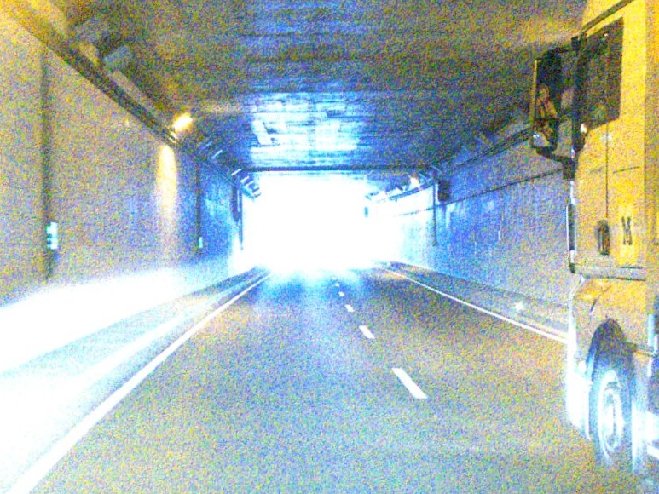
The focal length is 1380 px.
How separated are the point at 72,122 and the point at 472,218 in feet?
96.9

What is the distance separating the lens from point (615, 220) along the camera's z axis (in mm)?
8536

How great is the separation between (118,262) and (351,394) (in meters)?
10.5

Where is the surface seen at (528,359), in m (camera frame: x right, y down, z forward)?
(2.66, 1.43, 18.60)

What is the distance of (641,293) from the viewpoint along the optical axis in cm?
811

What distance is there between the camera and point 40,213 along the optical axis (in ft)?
53.4

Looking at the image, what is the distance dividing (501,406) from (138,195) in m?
14.9

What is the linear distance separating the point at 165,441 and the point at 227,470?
1398mm

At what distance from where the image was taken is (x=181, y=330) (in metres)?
23.9

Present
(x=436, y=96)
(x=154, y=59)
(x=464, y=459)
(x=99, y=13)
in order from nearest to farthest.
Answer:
1. (x=464, y=459)
2. (x=99, y=13)
3. (x=154, y=59)
4. (x=436, y=96)

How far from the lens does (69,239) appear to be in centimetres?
1838

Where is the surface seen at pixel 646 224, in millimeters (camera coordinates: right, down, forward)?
(1865, -127, 8204)

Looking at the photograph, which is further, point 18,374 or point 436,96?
point 436,96

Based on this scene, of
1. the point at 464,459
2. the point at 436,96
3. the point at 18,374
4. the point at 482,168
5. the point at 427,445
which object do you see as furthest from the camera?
the point at 482,168

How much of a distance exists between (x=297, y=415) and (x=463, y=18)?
389 inches

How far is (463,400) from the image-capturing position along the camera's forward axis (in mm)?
13518

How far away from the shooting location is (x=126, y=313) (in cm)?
2472

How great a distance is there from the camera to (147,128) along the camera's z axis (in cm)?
2853

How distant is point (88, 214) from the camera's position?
2030 cm

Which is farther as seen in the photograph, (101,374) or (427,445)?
(101,374)

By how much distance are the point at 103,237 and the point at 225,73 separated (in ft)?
18.7

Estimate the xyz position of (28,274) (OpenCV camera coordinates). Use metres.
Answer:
(-3.41, 0.30, 15.46)

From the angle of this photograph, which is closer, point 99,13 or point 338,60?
point 99,13
